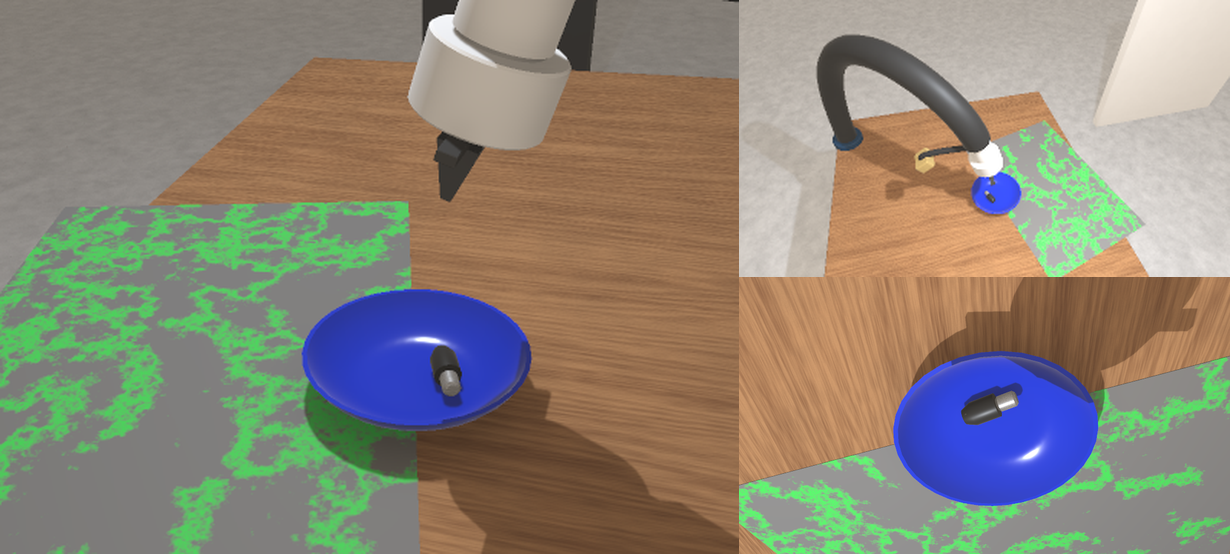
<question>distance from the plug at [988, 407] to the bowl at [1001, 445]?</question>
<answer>5.1 centimeters</answer>
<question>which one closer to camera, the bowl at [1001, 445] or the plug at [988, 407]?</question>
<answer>The plug</answer>
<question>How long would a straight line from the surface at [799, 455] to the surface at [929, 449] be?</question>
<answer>10.6 centimeters</answer>
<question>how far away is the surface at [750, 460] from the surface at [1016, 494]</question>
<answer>21.1 centimeters</answer>
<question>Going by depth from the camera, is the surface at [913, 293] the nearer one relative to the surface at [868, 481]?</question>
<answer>Yep</answer>
